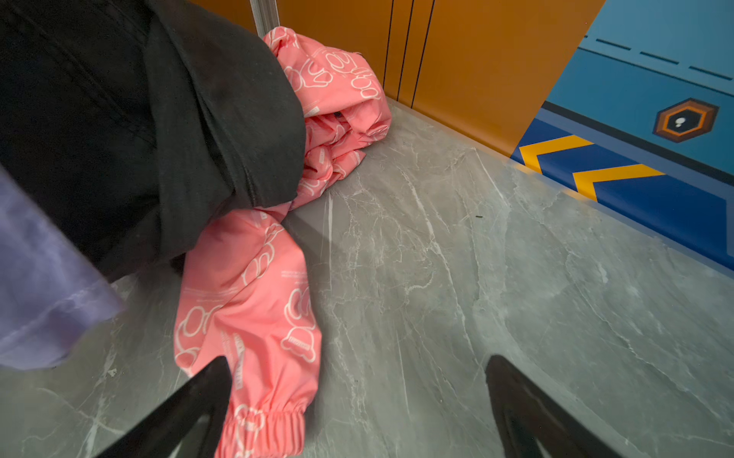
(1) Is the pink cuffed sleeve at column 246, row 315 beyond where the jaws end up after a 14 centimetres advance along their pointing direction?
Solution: no
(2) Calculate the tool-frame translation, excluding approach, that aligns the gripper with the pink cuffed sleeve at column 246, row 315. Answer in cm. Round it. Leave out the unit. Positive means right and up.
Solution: -10, -8
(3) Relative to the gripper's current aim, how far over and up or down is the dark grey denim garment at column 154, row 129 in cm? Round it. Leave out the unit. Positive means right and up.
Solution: -14, 6
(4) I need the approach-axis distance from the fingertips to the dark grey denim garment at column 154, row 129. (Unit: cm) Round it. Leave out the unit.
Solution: 13
